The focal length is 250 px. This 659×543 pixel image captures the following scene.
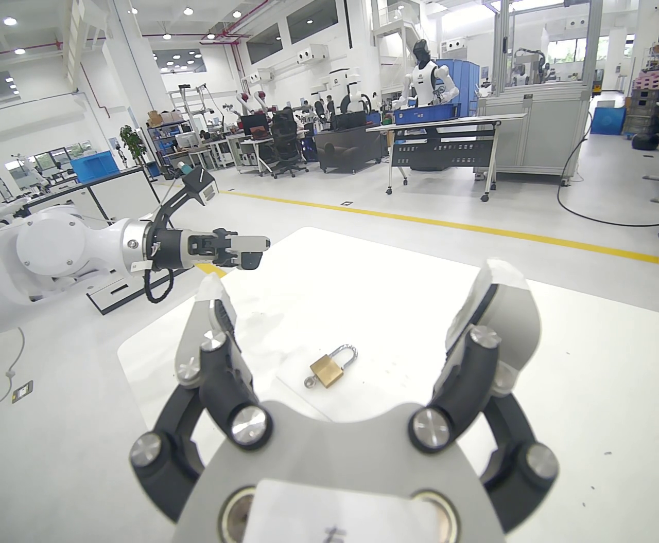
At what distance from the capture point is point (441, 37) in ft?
16.07

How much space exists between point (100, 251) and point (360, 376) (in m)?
0.39

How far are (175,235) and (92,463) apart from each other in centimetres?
154.8

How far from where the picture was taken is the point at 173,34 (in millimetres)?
5710

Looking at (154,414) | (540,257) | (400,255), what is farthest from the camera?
(540,257)

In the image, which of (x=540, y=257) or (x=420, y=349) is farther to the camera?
(x=540, y=257)

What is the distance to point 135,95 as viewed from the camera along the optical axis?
468.3 cm

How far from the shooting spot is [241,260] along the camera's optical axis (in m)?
0.37

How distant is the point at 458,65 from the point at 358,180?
2884 mm

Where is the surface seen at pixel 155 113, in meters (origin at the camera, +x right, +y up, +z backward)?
(-3.809, 3.148, -5.010)

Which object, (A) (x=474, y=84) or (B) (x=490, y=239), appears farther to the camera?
(A) (x=474, y=84)

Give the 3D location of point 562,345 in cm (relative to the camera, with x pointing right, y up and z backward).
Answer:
(34.4, -12.8, -34.4)

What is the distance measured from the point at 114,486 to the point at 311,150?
6.18m

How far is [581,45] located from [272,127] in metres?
4.87

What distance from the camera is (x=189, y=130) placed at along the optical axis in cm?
575.6

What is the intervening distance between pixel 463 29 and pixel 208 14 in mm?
5741

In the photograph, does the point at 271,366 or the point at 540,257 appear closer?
the point at 271,366

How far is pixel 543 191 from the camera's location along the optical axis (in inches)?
93.24

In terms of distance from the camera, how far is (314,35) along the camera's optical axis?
6047 millimetres

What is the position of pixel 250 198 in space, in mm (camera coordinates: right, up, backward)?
(-1406, 1074, -4274)

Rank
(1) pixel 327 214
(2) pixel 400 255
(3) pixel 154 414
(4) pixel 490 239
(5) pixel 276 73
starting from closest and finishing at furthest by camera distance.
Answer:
(3) pixel 154 414 < (2) pixel 400 255 < (4) pixel 490 239 < (1) pixel 327 214 < (5) pixel 276 73

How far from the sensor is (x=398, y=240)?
6.882 ft

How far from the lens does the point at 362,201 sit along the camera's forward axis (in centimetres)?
309.8
